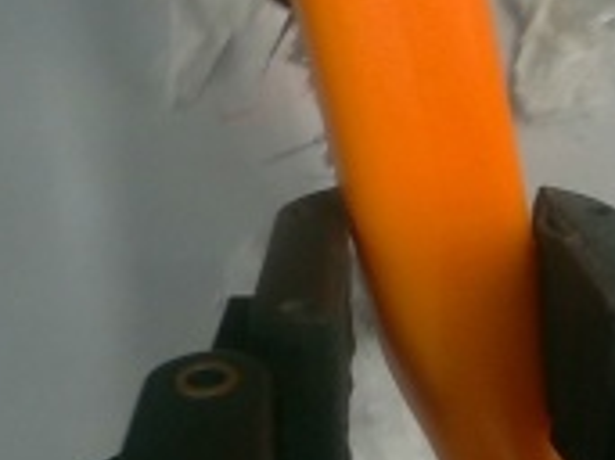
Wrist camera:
- the depth at the spot at (566, 429)?
[A] 8.5 cm
[B] 3.1 cm
[C] 5.1 cm
[D] 1.9 cm
- A
- Need depth of the spot at (501, 361) from the camera.
[A] 9.2 cm
[B] 5.2 cm
- A
- Not the pixel distance, the real one: how far is the spot at (163, 181) from the spot at (149, 350)?
[A] 15.0 cm
[B] 7.7 cm
[C] 4.0 cm
[D] 29.3 cm
- C
